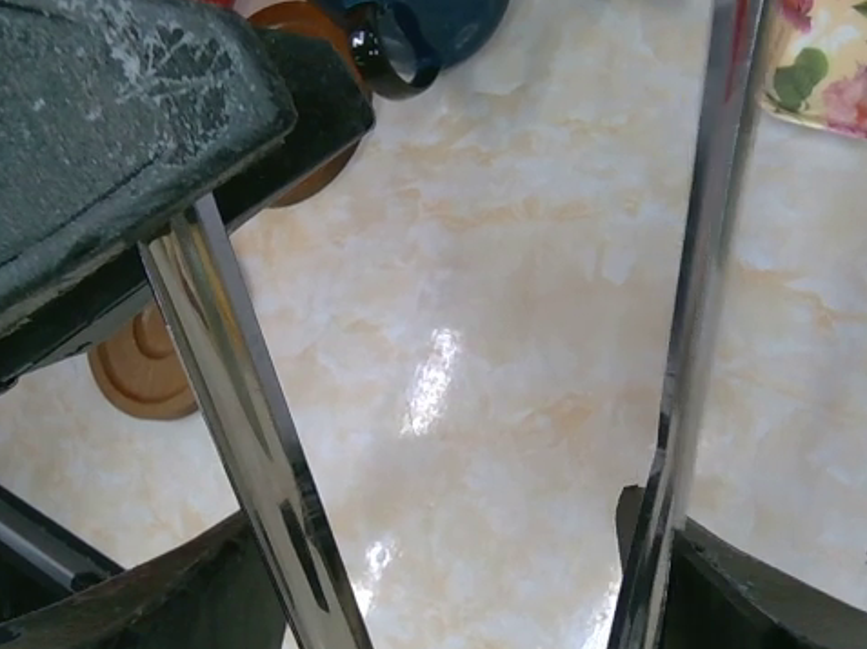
**Question:** From the camera's perspective, does the hand sit right or left of the tray near x=844, y=26?
(1) right
(2) left
**Answer:** 2

**Question:** Does moving the gripper forward 40 centimetres result in the fingertips stopping short of the navy mug near x=428, y=17?
(1) Yes
(2) No
**Answer:** 2

**Question:** Which way along the image's horizontal axis does the navy mug near x=428, y=17 need to go to meet the tray near x=844, y=26? Choose left or right.
(1) left
(2) right
**Answer:** 2

